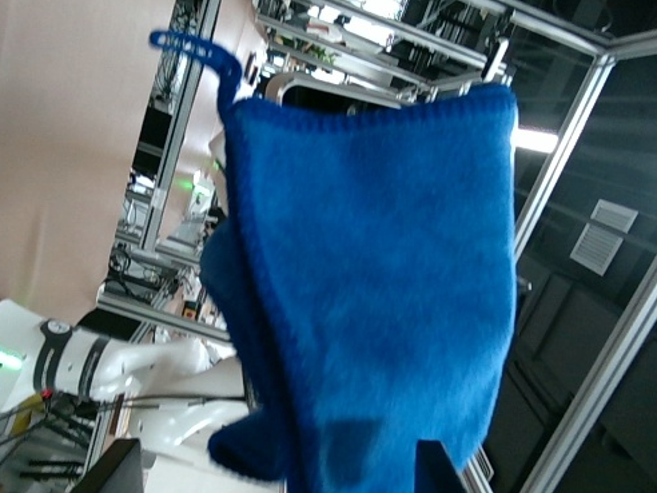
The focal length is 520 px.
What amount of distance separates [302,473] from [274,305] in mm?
52

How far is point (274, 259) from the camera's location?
0.148 m

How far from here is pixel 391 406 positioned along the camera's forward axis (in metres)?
0.163

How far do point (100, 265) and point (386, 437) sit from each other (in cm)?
148.2

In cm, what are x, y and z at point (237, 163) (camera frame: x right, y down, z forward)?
(-2.5, -2.3, 14.3)

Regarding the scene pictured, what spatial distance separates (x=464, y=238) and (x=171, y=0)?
1426 millimetres

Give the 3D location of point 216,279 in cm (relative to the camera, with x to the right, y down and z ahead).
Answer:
(-3.3, 1.0, 15.3)

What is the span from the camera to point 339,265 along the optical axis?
158 millimetres

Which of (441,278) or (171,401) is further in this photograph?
(171,401)

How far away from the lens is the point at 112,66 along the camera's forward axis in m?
1.105

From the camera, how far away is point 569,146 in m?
1.500

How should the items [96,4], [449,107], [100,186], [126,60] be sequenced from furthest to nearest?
[100,186], [126,60], [96,4], [449,107]

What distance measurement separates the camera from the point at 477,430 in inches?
7.20

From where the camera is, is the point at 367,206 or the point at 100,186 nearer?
the point at 367,206

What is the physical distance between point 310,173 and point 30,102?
32.52 inches

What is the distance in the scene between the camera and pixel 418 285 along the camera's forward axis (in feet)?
0.551

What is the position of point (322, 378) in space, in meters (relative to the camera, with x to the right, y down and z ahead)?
(-0.002, 0.039, 0.152)

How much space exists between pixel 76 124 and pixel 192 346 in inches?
19.38

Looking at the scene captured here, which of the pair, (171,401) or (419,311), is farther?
(171,401)

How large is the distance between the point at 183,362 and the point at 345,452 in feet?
2.693

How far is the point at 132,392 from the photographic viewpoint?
0.876 m

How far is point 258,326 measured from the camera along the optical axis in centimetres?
14.8

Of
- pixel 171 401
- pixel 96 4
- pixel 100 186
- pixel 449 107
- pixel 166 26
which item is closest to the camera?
pixel 449 107
